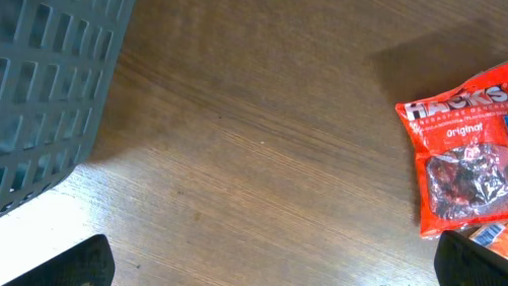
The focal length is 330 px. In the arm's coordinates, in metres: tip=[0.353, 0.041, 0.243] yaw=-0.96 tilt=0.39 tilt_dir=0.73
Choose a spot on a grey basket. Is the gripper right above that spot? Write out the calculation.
Grey basket: pixel (43, 2)
Going straight down, the gripper lands at: (287, 149)
Error right in the image ≈ -0.146 m
Error up in the image ≈ 0.105 m
Image right, in the arm's axes = (cos(yaw), sin(yaw)) = (cos(-0.96), sin(-0.96)) = (0.574, -0.819)
Image up, in the arm's axes = (-sin(yaw), cos(yaw)) = (0.819, 0.574)
Move = error right × image right + error up × image up = -0.146 × (0.574, -0.819) + 0.105 × (0.819, 0.574) = (0.002, 0.180) m
New position = tip + move = (0.353, 0.041) + (0.002, 0.180) = (0.355, 0.221) m
Distance to move = √(0.002² + 0.180²) = 0.180 m
Lined up (within 0.02 m)? 0.180 ≥ 0.02, so no
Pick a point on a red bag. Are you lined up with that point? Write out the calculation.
Red bag: pixel (454, 125)
Going straight down, the gripper lands at: (287, 149)
Error right in the image ≈ 0.154 m
Error up in the image ≈ 0.031 m
Image right, in the arm's axes = (cos(yaw), sin(yaw)) = (cos(-0.96), sin(-0.96)) = (0.574, -0.819)
Image up, in the arm's axes = (-sin(yaw), cos(yaw)) = (0.819, 0.574)
Move = error right × image right + error up × image up = 0.154 × (0.574, -0.819) + 0.031 × (0.819, 0.574) = (0.114, -0.108) m
New position = tip + move = (0.353, 0.041) + (0.114, -0.108) = (0.467, -0.067) m
Distance to move = √(0.114² + (-0.108)²) = 0.157 m
Lined up (within 0.02 m)? 0.157 ≥ 0.02, so no
